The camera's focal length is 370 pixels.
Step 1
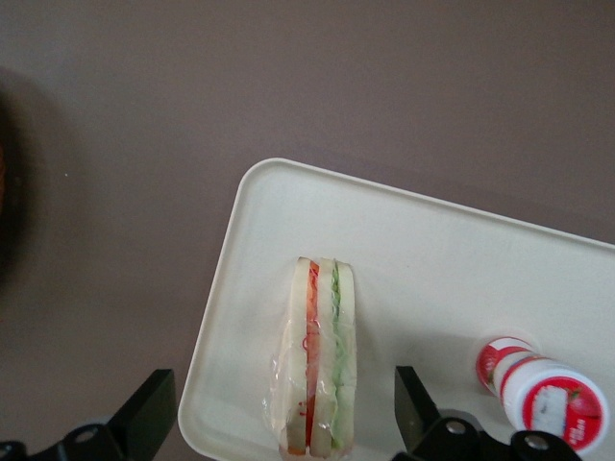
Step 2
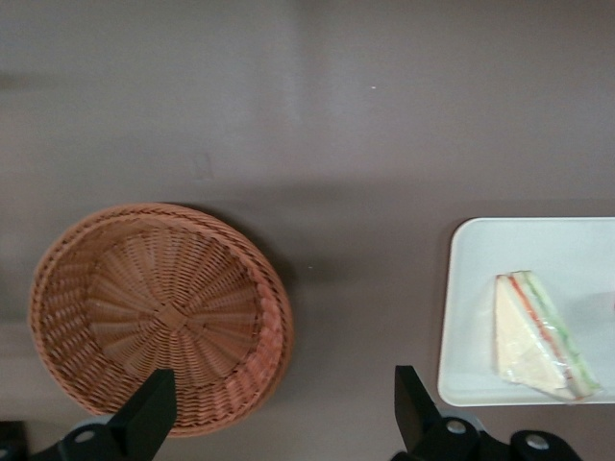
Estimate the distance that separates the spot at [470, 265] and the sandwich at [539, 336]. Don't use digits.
eleven centimetres
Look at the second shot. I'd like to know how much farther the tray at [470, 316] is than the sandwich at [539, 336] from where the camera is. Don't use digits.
seven centimetres
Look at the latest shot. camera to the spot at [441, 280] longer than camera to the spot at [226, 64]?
yes
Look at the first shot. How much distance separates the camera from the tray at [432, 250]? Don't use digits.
thirty-one centimetres
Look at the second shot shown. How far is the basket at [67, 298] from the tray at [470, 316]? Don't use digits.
fifty centimetres
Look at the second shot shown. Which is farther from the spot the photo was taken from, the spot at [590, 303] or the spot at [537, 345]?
the spot at [590, 303]
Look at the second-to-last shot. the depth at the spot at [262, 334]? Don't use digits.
thirty-two centimetres
